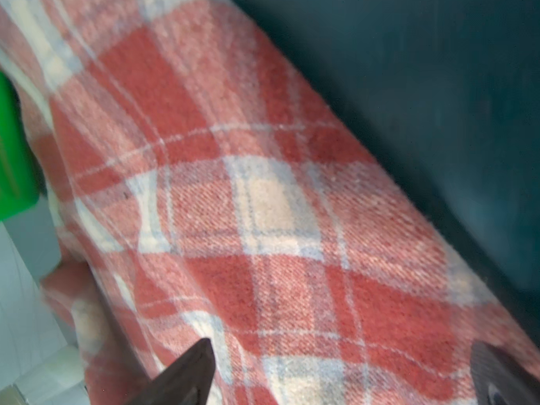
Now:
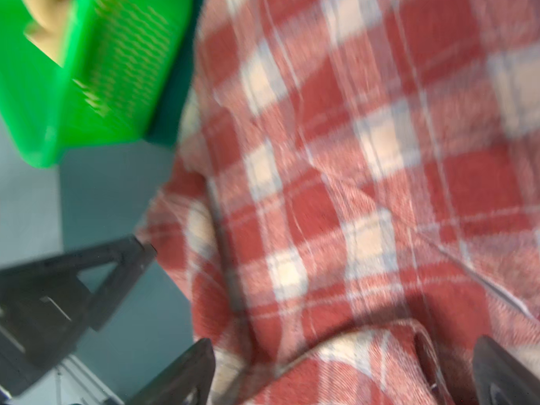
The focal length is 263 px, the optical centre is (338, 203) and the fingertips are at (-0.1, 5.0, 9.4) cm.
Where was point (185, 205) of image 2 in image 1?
[67, 303]
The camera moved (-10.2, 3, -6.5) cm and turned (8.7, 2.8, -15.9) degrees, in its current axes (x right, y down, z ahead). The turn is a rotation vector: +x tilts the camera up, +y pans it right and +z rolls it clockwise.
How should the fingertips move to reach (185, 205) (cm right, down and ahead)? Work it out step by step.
In image 1: (67, 303)
Lens distortion: small
Without the rotation = (67, 303) rotated by (-8.7, -2.8, 15.9) degrees = (-1, 267)
Disparity in x = -1 − 185 = -186 px
Pixels from centre = -1 − 338 = -339 px
Depth = (focal length × move right − pixels from centre × move ahead) / disparity = (263 × (-10.2) − (-339) × (-6.5)) / (-186) = (-2682.6 − 2203.5) / (-186) = -4886.1 / (-186) = 26.3 cm
Right of the camera = (x − centre x) × depth / focal length = (185 − 338) × 26.3 / 263 = -15.3 cm
Down from the camera = (y − centre y) × depth / focal length = (205 − 203) × 26.3 / 263 = 0.2 cm
From the fingertips = (right, down, depth) − fingertips = (-15.3, 0.2, 26.3) − (-0.1, 5.0, 9.4) = (-15.2, -4.8, 16.9) cm
Between the fingers? no
